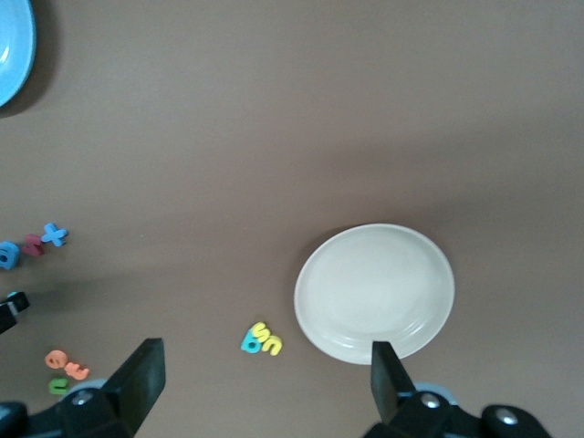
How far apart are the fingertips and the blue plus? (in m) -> 0.40
